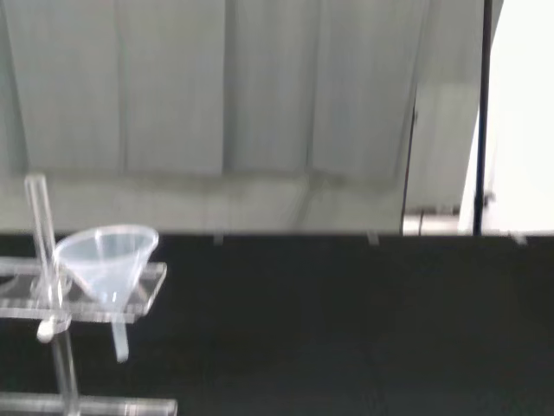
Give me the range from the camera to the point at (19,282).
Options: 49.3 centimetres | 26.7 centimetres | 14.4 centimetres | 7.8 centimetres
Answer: 49.3 centimetres
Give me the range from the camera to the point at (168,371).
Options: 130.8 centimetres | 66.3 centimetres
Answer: 66.3 centimetres
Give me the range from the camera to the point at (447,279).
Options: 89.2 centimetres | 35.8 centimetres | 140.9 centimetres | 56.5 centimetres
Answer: 89.2 centimetres
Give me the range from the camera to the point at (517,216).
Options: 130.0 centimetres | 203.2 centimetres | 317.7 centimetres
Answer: 130.0 centimetres
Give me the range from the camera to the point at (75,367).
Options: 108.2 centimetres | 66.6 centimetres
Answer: 66.6 centimetres
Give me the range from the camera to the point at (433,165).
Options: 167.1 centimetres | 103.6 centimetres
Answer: 167.1 centimetres
